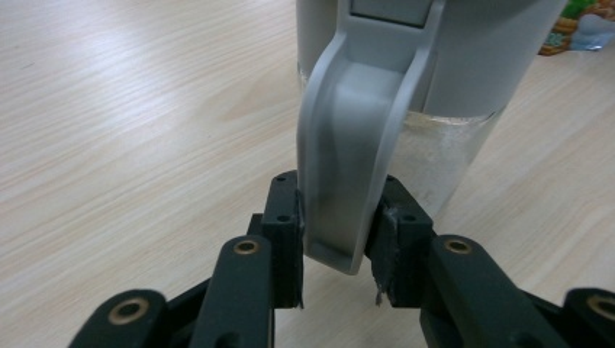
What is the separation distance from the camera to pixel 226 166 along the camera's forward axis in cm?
16.7

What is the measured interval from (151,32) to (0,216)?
0.169 m

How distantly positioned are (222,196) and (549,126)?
0.186 metres

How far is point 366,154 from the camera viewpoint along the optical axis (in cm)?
6.9

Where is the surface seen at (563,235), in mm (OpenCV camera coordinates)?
(114, 27, 139)

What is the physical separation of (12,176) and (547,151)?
11.25 inches

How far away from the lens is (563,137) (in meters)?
0.175

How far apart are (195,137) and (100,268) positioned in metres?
0.081

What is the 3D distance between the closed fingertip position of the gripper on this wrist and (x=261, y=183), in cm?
5.6

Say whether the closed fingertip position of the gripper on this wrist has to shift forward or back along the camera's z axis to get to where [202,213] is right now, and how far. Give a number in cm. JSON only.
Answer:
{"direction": "forward", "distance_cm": 3.6}

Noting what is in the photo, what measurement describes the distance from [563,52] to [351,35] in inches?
9.52

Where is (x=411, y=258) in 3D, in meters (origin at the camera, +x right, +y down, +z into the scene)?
(0.025, 0.020, 0.075)

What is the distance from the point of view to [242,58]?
0.226 meters

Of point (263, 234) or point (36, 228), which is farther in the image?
point (36, 228)

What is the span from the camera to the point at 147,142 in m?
0.178

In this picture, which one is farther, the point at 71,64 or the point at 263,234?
the point at 71,64

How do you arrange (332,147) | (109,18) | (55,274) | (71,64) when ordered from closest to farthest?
(332,147) < (55,274) < (71,64) < (109,18)

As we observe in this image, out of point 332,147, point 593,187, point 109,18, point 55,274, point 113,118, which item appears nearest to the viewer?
point 332,147

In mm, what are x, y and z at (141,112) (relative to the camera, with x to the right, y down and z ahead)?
(-103, -38, 193)

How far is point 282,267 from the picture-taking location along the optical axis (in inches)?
2.97

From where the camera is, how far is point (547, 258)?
133 millimetres

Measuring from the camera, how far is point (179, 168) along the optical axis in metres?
0.166

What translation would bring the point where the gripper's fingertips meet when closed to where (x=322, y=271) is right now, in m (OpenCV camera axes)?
(-0.003, 0.034, 0.018)

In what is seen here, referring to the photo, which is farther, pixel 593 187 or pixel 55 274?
pixel 593 187

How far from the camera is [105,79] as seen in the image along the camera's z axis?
0.215 meters

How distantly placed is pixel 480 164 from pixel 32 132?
25.5 cm

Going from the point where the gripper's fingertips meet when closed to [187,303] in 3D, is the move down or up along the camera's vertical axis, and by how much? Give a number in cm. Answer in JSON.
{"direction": "down", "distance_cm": 2.0}
